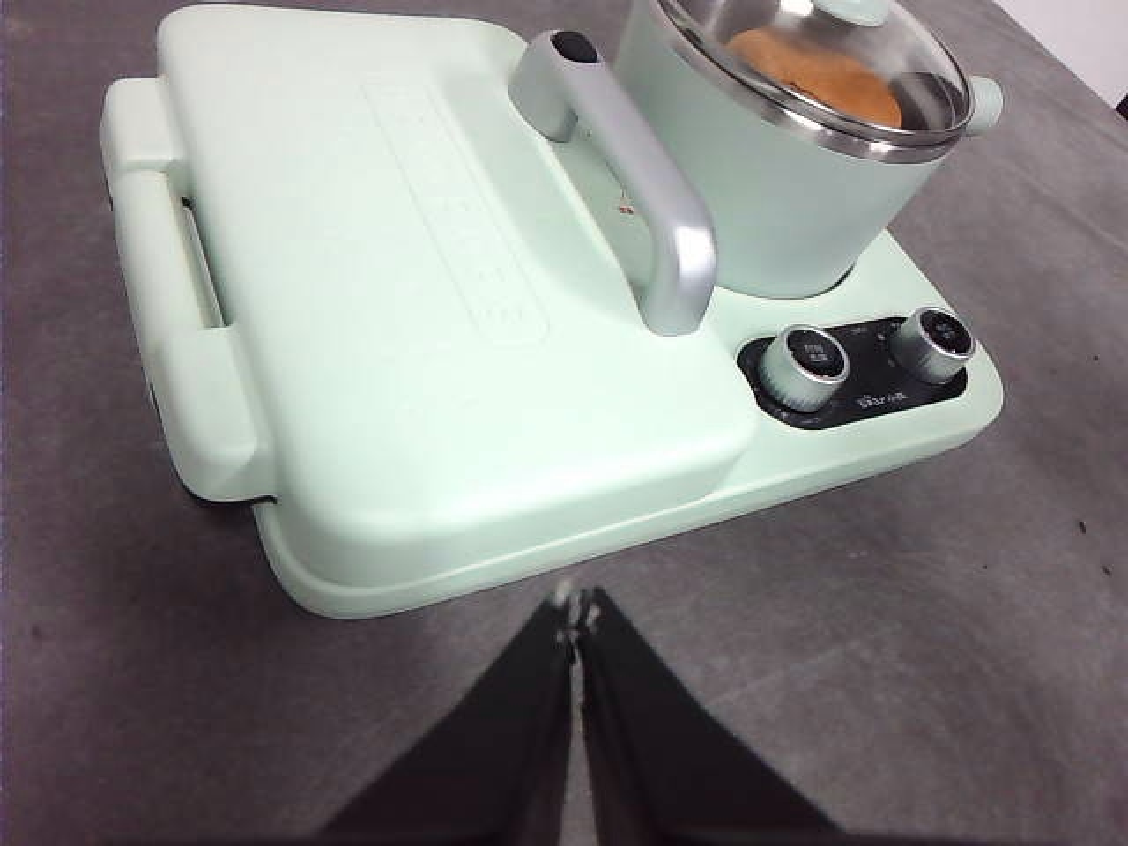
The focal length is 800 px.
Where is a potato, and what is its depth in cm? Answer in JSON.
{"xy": [816, 74], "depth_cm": 35.4}
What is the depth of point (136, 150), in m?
0.28
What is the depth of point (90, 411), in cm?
30.3
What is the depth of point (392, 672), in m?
0.28
